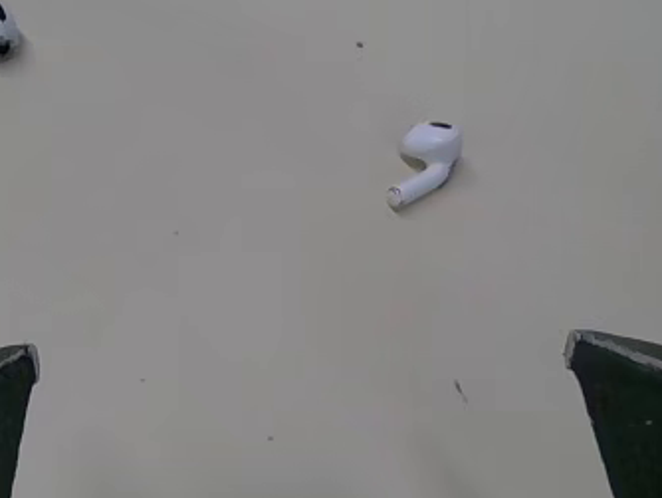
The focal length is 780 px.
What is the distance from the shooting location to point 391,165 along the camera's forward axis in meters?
0.22

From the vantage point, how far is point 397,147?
0.23 m

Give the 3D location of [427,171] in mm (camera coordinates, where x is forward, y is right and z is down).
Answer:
(217, 26, -21)

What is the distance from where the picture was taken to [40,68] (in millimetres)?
217

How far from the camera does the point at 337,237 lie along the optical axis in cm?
20.9

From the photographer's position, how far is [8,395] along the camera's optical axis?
8.8cm

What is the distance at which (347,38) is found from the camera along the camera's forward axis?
246 millimetres

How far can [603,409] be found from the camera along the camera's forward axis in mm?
99

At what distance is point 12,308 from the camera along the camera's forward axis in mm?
175

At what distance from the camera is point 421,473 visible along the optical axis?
0.519ft
